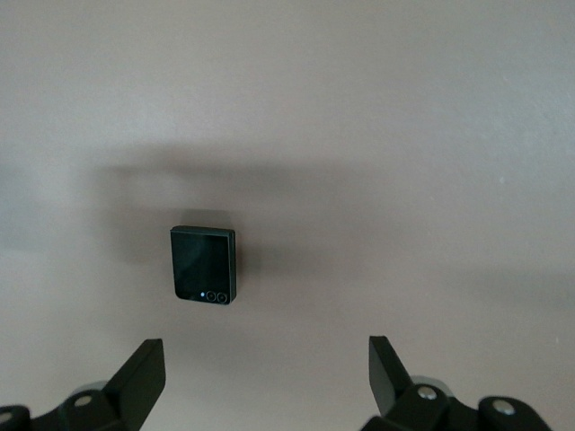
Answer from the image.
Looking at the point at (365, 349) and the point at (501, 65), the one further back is the point at (365, 349).
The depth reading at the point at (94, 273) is 443 millimetres.
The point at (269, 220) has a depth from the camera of 362 millimetres.
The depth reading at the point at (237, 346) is 403 millimetres.
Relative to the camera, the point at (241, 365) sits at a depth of 406 millimetres.
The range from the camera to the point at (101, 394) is 107 millimetres.
